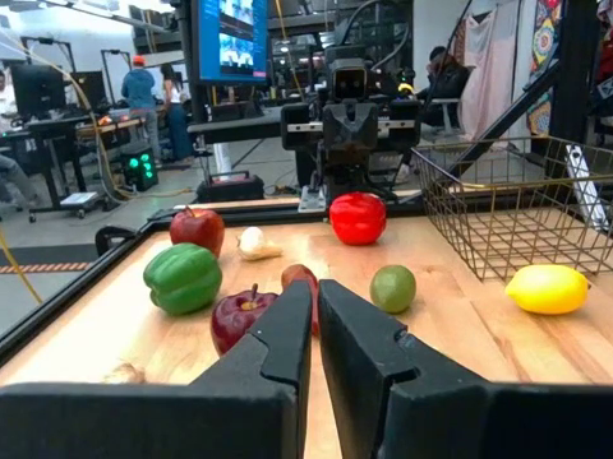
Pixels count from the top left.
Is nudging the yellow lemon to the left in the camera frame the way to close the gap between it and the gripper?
Yes
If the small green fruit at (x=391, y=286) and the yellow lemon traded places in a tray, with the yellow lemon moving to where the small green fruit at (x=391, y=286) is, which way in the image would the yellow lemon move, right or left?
Left
